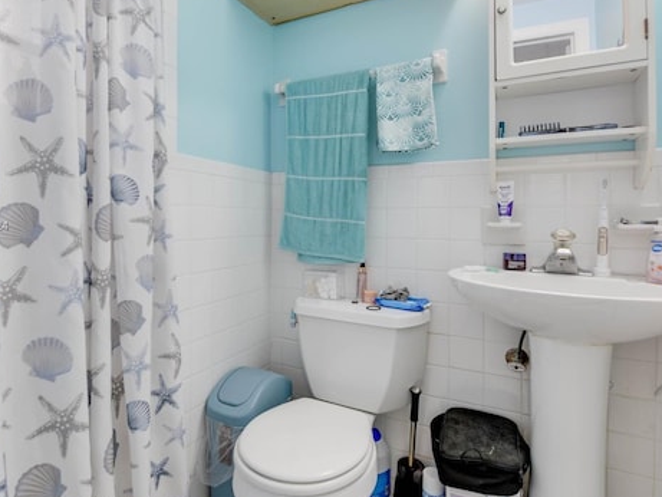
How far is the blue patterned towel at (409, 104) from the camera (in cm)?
154.6
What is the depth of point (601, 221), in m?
1.287
